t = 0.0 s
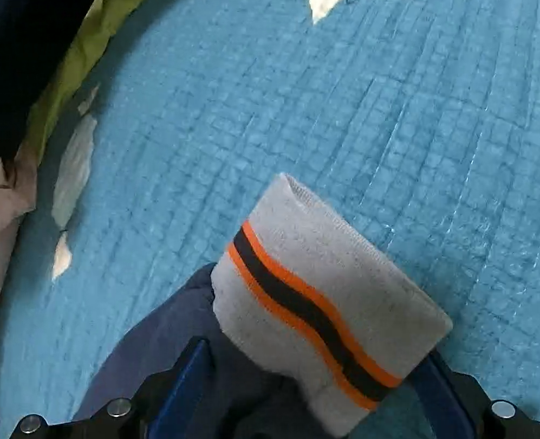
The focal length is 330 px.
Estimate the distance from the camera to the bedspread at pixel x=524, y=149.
4.2 inches

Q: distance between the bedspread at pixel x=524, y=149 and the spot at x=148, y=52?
11.1 inches

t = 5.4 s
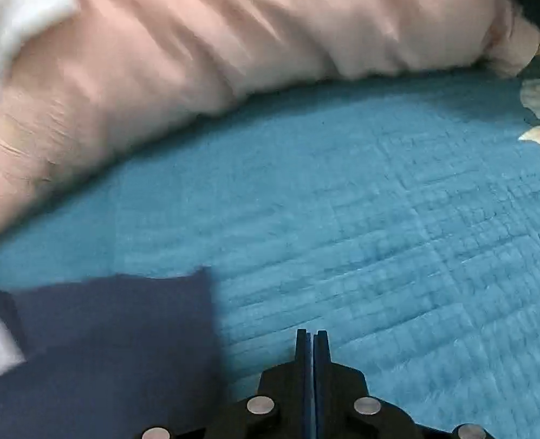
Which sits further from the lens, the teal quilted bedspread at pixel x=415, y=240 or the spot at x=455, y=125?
The spot at x=455, y=125

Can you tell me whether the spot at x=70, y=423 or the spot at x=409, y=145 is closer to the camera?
The spot at x=70, y=423

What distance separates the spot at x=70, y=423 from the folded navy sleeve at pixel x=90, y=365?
1.4 inches

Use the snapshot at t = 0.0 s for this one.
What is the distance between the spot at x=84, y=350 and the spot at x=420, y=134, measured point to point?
9.0 inches

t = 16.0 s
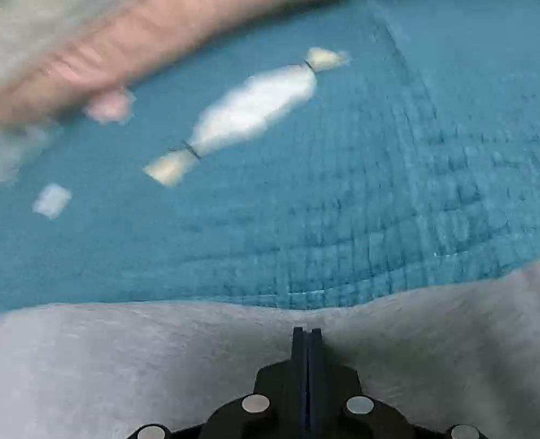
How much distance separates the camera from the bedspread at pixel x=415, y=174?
6.2 inches

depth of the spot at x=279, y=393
3.4 inches

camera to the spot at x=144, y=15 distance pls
13.3 inches

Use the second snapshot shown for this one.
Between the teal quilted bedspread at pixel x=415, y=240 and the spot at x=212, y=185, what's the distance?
5.2 inches

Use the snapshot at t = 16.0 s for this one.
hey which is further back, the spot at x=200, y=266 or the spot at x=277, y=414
The spot at x=200, y=266

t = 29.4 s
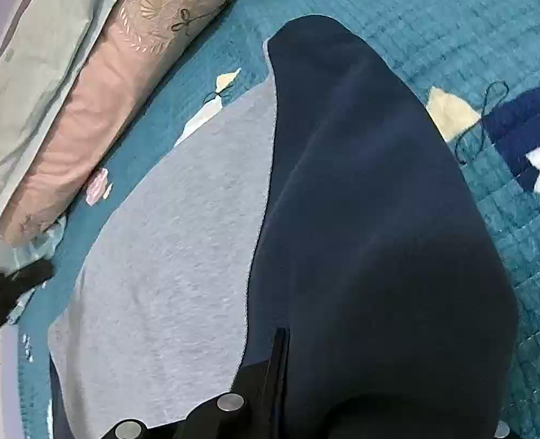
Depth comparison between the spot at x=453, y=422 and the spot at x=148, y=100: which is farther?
The spot at x=148, y=100

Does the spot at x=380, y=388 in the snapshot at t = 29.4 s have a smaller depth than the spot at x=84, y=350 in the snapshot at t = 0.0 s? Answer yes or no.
Yes

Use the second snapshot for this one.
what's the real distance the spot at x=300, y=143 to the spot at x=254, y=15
3.7 inches

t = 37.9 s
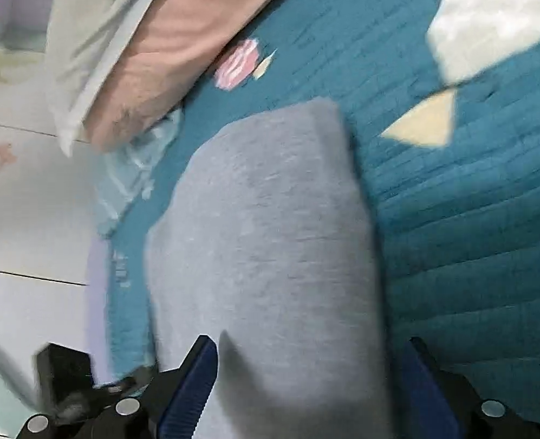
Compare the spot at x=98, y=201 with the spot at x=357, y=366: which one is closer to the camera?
The spot at x=357, y=366

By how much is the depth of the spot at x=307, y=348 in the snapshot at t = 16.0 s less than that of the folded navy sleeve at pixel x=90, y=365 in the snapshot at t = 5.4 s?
1.6 inches

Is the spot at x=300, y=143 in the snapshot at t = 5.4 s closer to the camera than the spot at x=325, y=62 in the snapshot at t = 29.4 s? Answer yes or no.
No

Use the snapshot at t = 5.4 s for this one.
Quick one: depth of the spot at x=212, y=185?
8.7 inches

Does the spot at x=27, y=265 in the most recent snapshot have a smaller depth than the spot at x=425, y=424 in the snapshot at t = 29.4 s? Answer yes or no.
No

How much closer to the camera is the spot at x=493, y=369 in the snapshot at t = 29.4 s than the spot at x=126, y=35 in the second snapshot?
4.2 inches

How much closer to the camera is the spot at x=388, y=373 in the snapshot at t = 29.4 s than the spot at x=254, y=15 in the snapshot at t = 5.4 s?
4.0 inches

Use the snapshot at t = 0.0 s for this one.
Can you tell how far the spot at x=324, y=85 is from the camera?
6.2 inches

